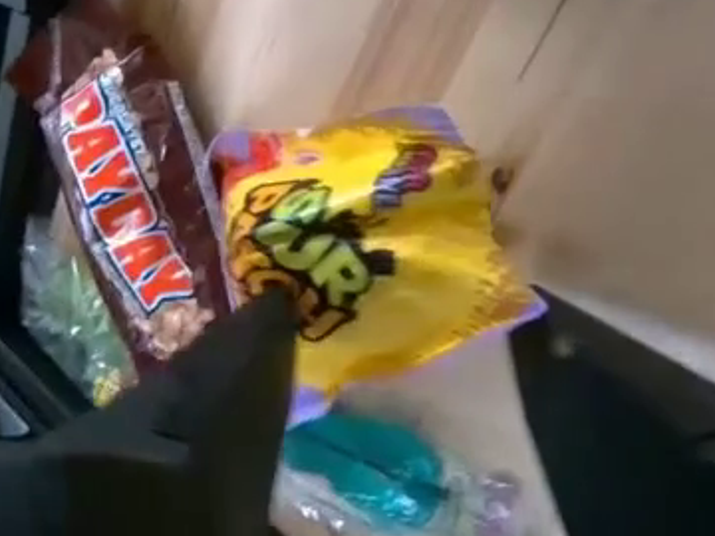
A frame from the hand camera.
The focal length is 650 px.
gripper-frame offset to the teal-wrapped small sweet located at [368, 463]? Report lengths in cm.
0.6 cm left, then 5.1 cm down, then 2.2 cm forward
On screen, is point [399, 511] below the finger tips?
yes
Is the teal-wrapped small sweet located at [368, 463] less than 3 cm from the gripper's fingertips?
no
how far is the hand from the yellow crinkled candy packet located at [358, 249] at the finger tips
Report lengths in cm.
around 1.7 cm
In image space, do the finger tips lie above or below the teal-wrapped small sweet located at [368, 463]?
above
